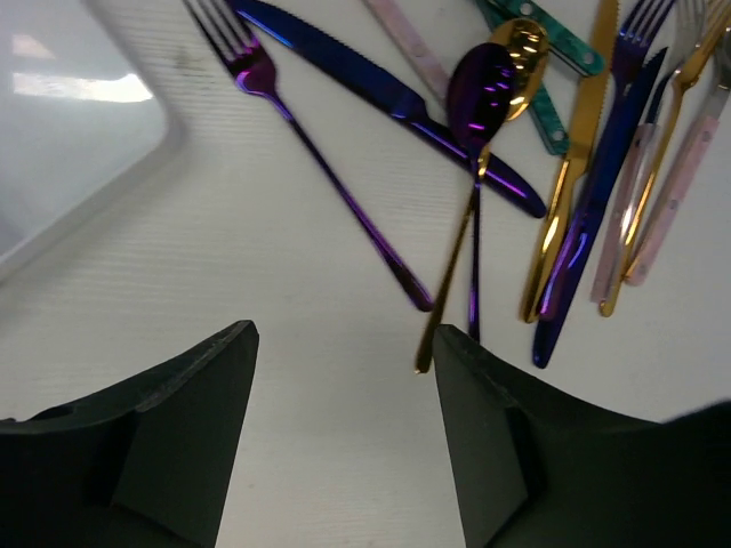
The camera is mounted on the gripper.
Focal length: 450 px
Is the arm lined up on the shiny purple spoon at (483, 79), give or take 5 centimetres?

no

Lateral shift needed to align the end effector with the purple fork at (247, 62)? Write numbers in words.

five centimetres left

how far do I still have to push forward to be even with the white tray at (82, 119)
Write numbers in words.

twelve centimetres

Along the gripper's pointing direction, how far is the fingertip plane from the shiny purple spoon at (483, 79)? Write numbers in words.

fourteen centimetres

how far left-right is the white tray relative to the hand
Write numbers in words.

thirteen centimetres left

